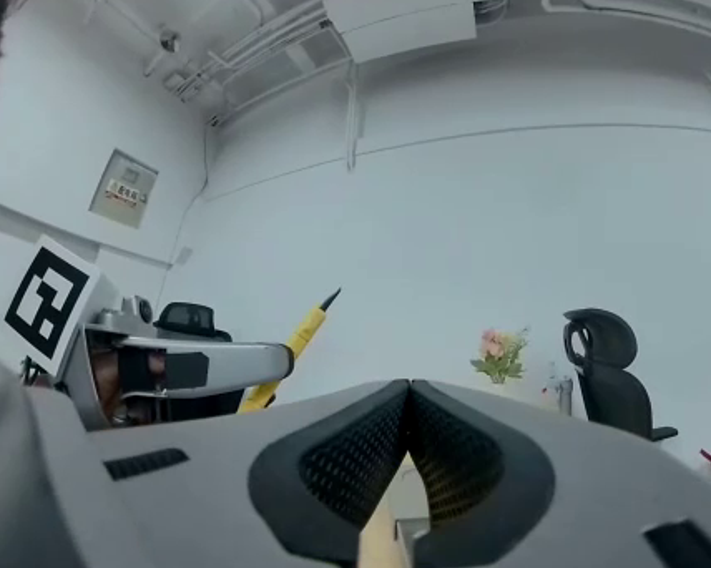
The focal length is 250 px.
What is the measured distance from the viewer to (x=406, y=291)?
1152 millimetres

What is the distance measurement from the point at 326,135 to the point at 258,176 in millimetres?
653

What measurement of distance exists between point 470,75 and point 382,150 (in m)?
0.806

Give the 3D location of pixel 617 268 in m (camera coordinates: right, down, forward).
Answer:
(1.075, -0.040, 0.688)

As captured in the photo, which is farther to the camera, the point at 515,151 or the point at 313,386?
the point at 313,386

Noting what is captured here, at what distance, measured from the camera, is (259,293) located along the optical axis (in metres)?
1.628

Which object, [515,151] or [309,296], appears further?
[309,296]

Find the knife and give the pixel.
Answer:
(299, 331)

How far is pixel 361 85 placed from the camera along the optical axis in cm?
162.1

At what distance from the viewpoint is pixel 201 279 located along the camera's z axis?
6.612 ft

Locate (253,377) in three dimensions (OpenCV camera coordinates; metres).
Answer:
(-0.064, 0.058, 0.152)

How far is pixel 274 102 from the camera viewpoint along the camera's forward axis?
2069 millimetres

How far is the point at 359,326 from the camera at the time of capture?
124.1 centimetres

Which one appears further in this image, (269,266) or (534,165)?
(269,266)

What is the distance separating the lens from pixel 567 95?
33.65 inches

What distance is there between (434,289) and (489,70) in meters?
1.491

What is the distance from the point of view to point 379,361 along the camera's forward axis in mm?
1159

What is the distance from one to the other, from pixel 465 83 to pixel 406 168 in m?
0.748
